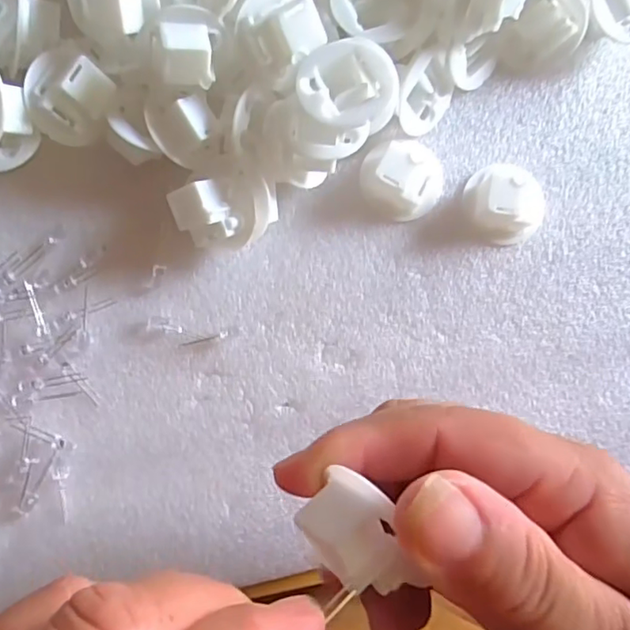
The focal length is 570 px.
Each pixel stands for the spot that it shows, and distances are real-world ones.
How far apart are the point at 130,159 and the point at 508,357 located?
0.168m

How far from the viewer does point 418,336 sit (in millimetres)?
230

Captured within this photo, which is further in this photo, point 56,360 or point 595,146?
point 595,146

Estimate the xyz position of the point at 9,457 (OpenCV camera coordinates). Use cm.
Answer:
(-11.5, 5.4, 21.0)

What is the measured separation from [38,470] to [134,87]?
0.149 m

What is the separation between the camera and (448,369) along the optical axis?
0.754 ft

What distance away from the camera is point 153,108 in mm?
207

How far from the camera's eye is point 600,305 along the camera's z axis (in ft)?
0.784

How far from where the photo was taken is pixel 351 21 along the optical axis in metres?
0.209

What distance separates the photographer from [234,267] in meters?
0.226

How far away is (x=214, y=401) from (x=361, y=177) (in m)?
0.107

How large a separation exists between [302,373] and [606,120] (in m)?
0.167

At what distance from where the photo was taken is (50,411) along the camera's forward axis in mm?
214

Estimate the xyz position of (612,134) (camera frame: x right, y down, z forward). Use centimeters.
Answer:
(12.5, -7.6, 24.7)

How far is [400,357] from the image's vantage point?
0.749 feet

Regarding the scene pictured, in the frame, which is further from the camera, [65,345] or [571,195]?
[571,195]

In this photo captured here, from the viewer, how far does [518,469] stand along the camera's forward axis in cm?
12.8

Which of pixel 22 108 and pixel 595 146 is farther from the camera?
pixel 595 146

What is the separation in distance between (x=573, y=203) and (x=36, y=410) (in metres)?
0.230

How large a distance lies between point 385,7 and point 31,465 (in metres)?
0.216

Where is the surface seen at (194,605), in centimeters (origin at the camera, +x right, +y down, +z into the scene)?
(-2.1, 5.1, 9.8)
